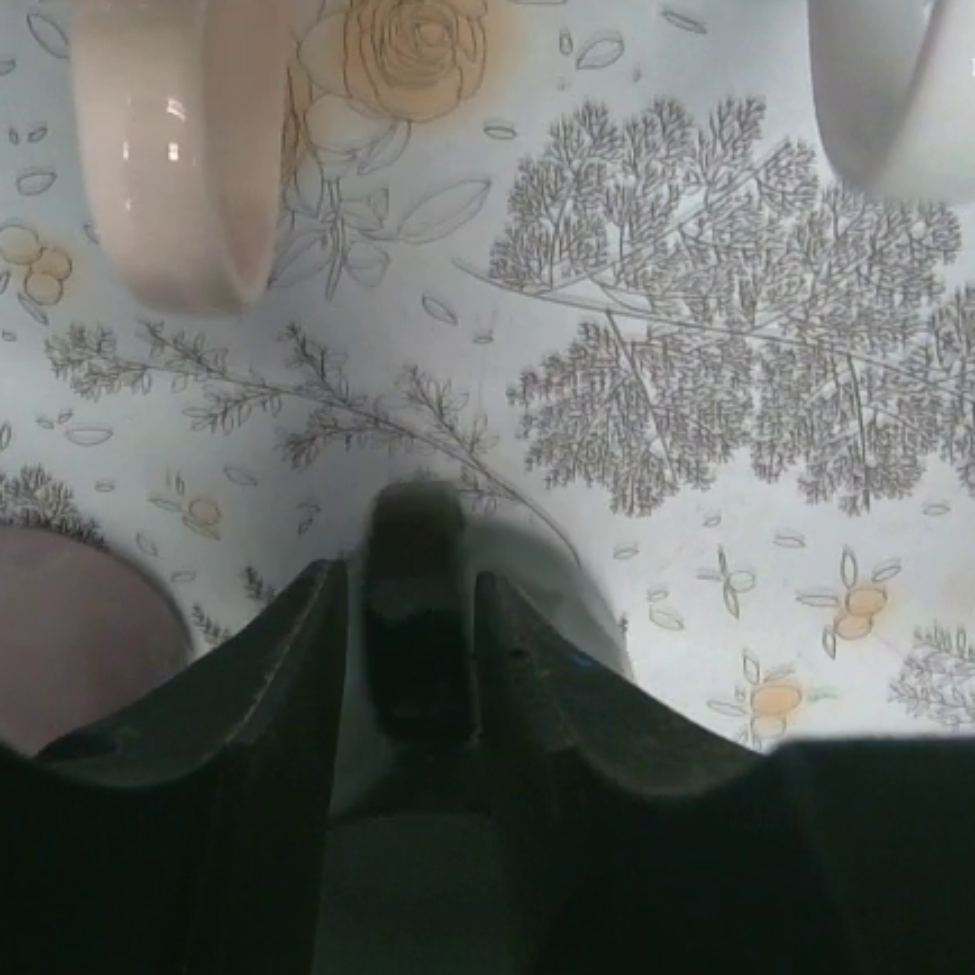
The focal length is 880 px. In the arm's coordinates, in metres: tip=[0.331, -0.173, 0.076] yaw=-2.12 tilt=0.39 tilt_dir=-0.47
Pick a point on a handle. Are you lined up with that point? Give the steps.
Handle: at (935, 111)
Where the gripper would land: (418, 440)
Error right in the image: about 0.055 m
Error up in the image: about 0.077 m
Image right, in the arm's axes = (cos(yaw), sin(yaw)) = (cos(-2.12), sin(-2.12)) = (-0.522, -0.853)
Image up, in the arm's axes = (-sin(yaw), cos(yaw)) = (0.853, -0.522)
Move = error right * image right + error up * image up = 0.055 * (-0.522, -0.853) + 0.077 * (0.853, -0.522) = (0.037, -0.087) m
New position = tip + move = (0.331, -0.173) + (0.037, -0.087) = (0.368, -0.260) m
Length of the move = sqrt(0.037^2 + (-0.087)^2) = 0.095 m
Lined up (within 0.02 m)? 0.095 >= 0.02, so no
